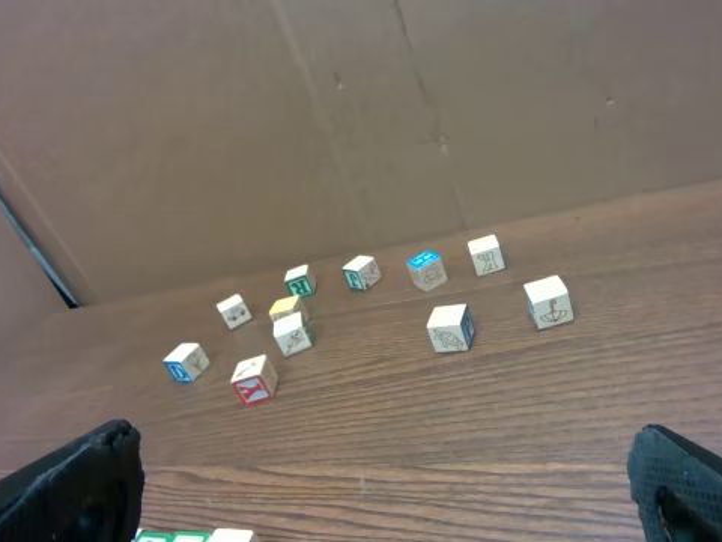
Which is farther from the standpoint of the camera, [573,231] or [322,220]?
[322,220]

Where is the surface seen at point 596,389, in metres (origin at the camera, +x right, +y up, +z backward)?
(0.160, -0.080, -0.319)

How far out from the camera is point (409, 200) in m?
0.64

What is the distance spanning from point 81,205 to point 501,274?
2.414ft

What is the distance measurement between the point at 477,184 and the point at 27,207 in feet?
2.67

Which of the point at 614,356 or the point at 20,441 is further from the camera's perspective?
the point at 20,441

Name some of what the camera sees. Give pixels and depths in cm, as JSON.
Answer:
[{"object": "scattered blocks", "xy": [447, 327], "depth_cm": 40.4}]

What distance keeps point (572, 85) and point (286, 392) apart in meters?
0.43

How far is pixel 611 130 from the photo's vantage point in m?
0.51

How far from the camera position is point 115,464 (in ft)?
0.29

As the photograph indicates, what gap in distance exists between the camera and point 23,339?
0.94 m

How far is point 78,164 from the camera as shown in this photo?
821 mm

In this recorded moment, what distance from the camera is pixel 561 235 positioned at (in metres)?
0.52

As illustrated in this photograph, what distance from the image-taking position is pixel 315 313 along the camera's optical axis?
581 mm

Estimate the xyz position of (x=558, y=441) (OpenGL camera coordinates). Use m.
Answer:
(0.123, -0.106, -0.295)

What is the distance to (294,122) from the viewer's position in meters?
0.65

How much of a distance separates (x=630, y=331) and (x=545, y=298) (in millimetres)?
67

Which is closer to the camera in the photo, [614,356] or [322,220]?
[614,356]
